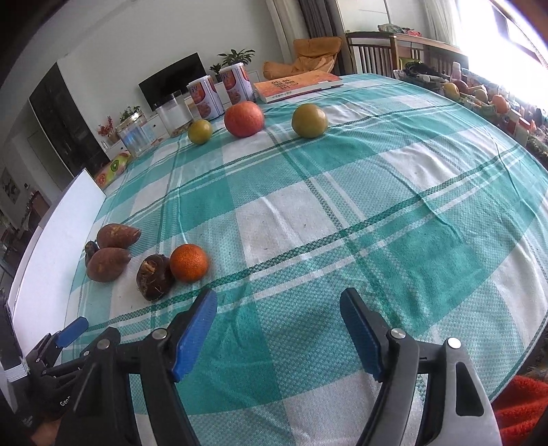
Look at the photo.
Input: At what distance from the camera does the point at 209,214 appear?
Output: I'd say 21.5 centimeters.
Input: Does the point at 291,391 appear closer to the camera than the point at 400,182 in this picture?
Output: Yes.
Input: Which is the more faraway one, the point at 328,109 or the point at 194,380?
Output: The point at 328,109 is farther.
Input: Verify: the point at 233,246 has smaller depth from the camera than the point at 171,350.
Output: No.
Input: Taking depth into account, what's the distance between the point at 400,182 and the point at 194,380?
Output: The distance is about 24.1 centimeters.
